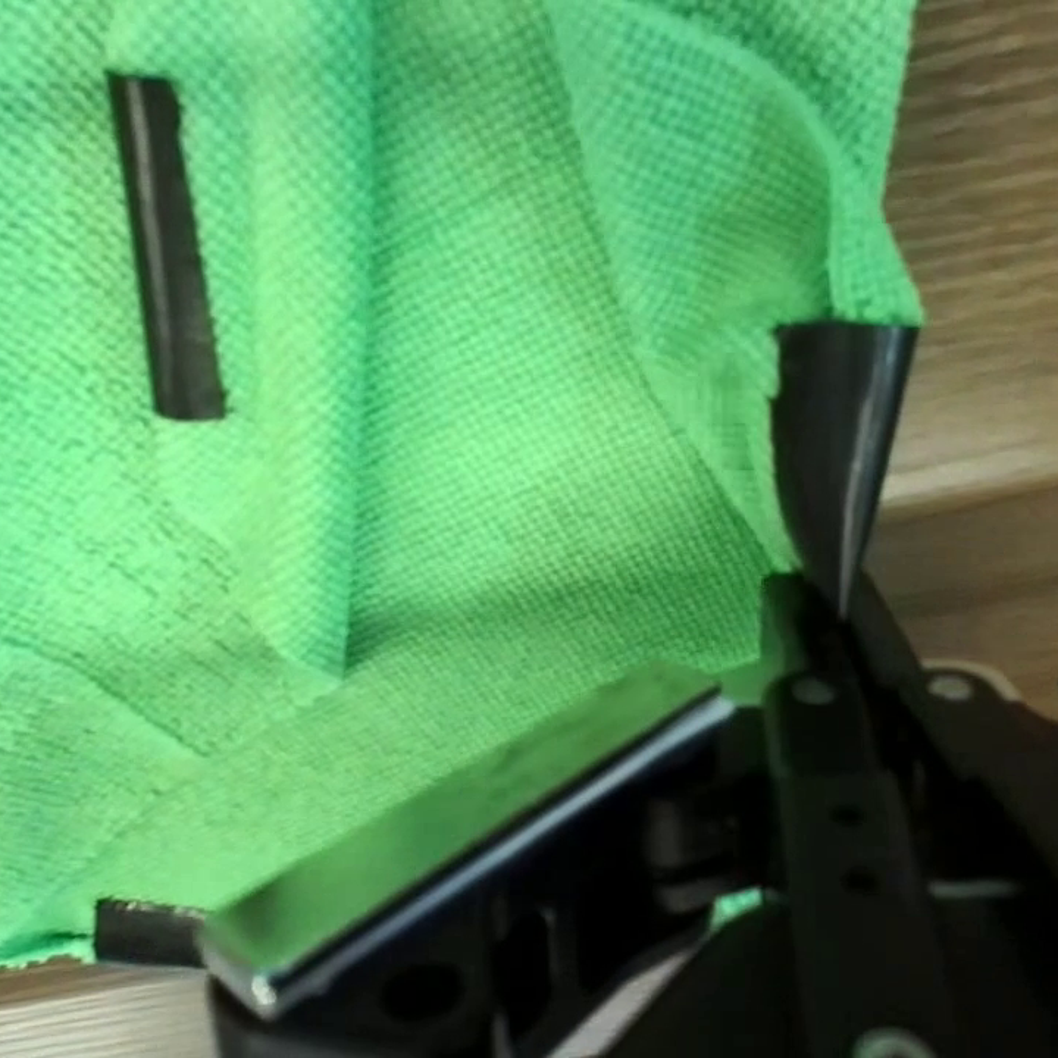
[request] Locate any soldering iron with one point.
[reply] I don't see the soldering iron anywhere in the frame.
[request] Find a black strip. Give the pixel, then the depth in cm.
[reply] (833, 426), 14 centimeters
